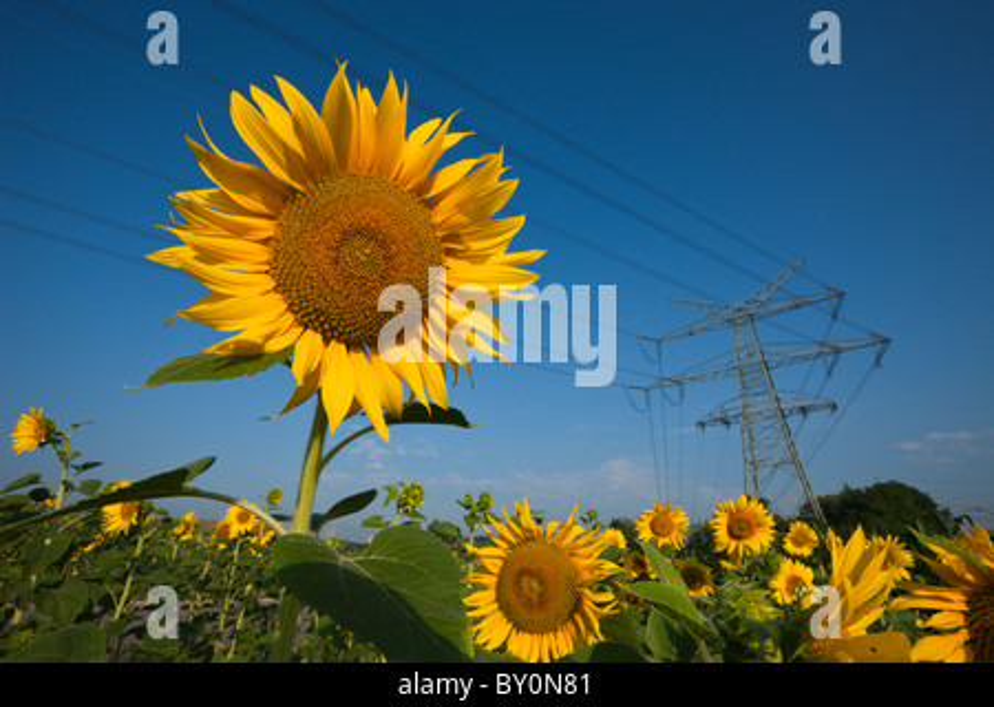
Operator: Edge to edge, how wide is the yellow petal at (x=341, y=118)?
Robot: 2.6 cm
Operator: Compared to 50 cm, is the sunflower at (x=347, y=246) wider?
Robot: No
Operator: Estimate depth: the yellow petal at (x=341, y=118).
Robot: 45.9 cm
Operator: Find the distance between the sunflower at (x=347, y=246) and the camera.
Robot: 46.8 cm
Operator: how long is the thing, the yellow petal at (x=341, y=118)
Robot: 7.4 cm
